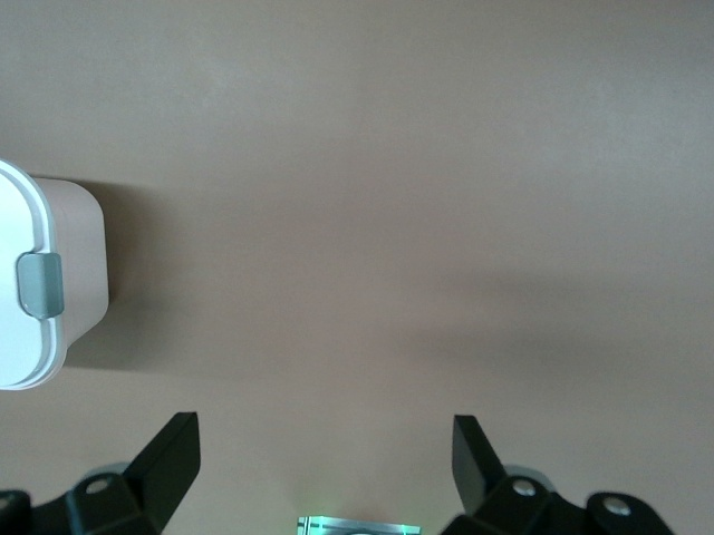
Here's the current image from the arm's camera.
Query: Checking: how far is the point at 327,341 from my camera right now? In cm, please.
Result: Somewhere near 59.7 centimeters.
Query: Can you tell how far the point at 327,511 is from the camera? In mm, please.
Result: 665 millimeters.
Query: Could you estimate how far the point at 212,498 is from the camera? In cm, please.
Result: It's roughly 66.1 centimeters from the lens.
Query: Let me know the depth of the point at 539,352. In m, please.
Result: The camera is 0.599 meters from the point at 539,352.
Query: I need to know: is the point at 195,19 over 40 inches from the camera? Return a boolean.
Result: False
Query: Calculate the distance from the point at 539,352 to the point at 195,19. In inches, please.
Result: Around 24.0 inches, point to point.
